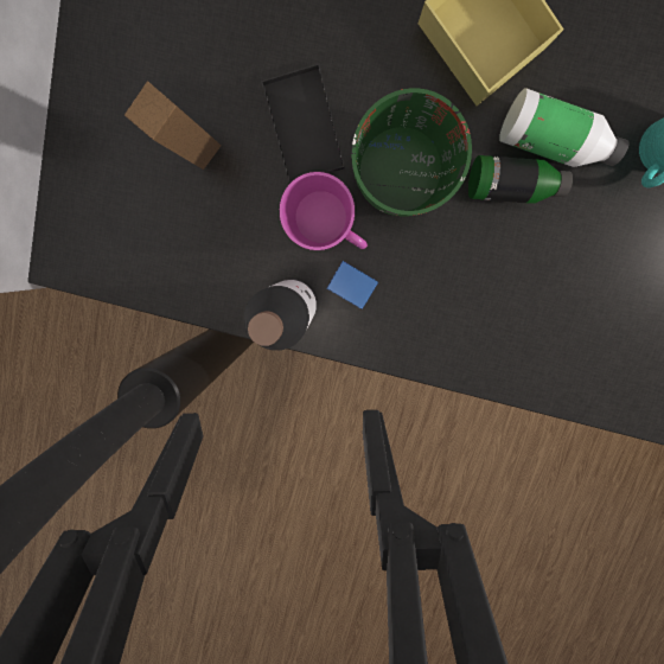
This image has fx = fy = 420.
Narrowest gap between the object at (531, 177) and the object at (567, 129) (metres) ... 0.005
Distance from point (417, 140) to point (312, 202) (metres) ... 0.153
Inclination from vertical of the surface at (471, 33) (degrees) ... 90
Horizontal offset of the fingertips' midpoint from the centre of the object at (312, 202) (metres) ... 0.114
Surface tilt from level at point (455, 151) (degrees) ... 85
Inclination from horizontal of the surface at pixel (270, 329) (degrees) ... 0
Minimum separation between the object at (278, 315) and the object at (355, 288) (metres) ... 0.020
